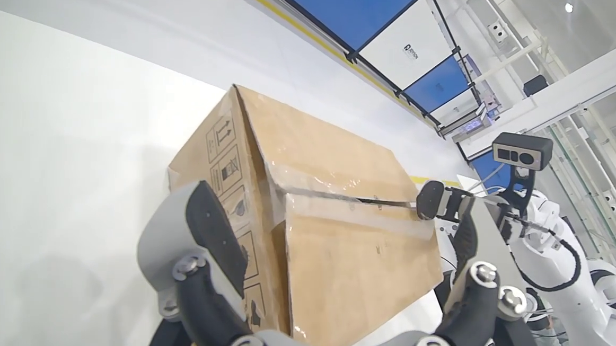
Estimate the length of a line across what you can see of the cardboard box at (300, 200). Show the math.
Physical size ≈ 25.9 cm
Endpoints: (235, 86), (374, 329)
Apparent size = √((374 - 235)² + (329 - 86)²) = 280 px
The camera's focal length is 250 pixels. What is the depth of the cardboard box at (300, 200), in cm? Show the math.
Distance = focal length · physical size / apparent size = 250 · 25.9 / 280 = 23.1 cm
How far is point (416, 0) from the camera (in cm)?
261.6
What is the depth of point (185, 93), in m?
0.377
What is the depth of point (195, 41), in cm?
131.6
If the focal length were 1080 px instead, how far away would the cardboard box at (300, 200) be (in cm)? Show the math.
Distance = focal length · physical size / apparent size = 1080 · 25.9 / 280 = 99.9 cm
